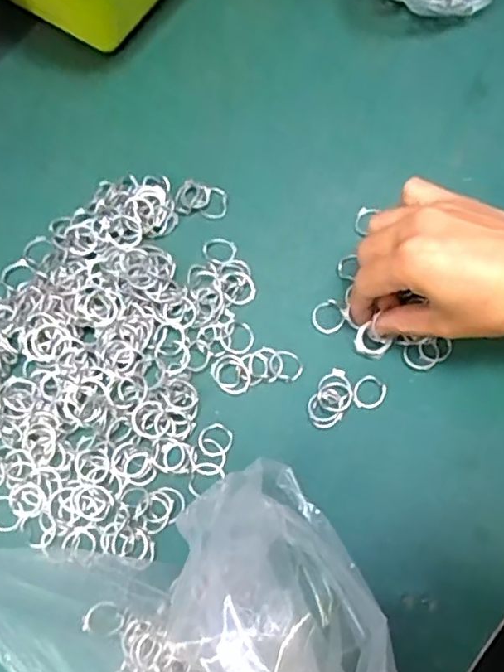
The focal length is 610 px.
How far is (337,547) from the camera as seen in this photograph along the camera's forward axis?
11.98 inches

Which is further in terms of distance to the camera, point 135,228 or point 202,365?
point 135,228

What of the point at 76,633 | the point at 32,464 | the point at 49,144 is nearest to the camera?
the point at 76,633

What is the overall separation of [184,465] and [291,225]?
179 mm

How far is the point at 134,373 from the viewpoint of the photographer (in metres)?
0.379

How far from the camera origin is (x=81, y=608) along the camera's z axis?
0.300 metres

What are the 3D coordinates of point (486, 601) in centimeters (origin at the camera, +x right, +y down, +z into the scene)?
(13.1, 14.9, 30.6)

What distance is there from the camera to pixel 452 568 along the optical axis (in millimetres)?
315

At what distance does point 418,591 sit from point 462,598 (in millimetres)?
25

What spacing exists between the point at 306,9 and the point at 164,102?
0.133 meters

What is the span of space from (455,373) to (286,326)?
0.357 ft

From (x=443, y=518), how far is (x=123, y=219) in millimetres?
277

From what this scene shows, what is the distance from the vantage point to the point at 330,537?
12.12 inches

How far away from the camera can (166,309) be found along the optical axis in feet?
1.311

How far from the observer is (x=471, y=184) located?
435 millimetres

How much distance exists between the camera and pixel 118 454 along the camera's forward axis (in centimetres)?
35.9

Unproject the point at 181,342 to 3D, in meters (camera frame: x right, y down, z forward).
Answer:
(-0.043, 0.010, 0.390)

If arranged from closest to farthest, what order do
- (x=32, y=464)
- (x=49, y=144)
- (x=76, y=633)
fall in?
(x=76, y=633) < (x=32, y=464) < (x=49, y=144)

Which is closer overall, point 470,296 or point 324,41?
point 470,296

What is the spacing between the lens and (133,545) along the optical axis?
0.337m

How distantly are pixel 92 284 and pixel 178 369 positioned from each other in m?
0.077

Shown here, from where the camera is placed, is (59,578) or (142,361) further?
(142,361)

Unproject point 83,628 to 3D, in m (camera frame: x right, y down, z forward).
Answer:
(-0.089, 0.154, 0.297)
